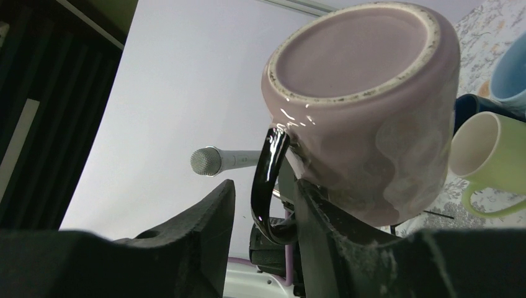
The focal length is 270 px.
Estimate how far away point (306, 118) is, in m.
0.105
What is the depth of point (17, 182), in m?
2.105
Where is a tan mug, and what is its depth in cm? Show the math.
Location: (360, 80)
Endpoints: (272, 116), (452, 133)
Size in pixels = √((452 − 272)² + (133 − 116)²) = 181 px
Actual size ≈ 7.8 cm
Distance = focal length × actual size / size in pixels = 270 × 7.8 / 181 = 11.6 cm
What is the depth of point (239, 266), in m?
0.364
